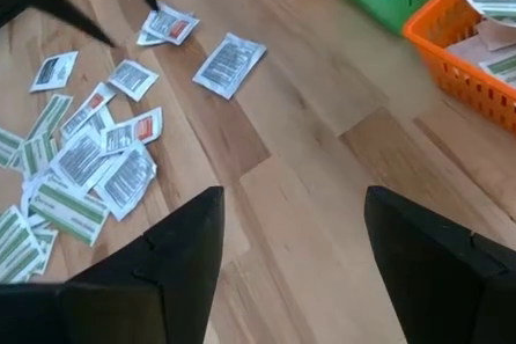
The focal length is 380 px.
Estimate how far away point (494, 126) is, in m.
0.221
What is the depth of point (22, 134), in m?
0.397
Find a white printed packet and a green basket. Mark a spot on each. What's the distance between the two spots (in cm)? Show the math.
White printed packet: at (228, 65), depth ≈ 32.6 cm
Green basket: at (392, 6), depth ≈ 23.3 cm
Gap in the image plane ≈ 11.3 cm
Depth gap = 32.6 - 23.3 = 9.3 cm
Total distance = √(gap in the image plane² + depth gap²) = √(11.3² + 9.3²) = 14.6 cm
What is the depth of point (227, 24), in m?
0.356
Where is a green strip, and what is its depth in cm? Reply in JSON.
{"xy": [66, 199], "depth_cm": 32.3}
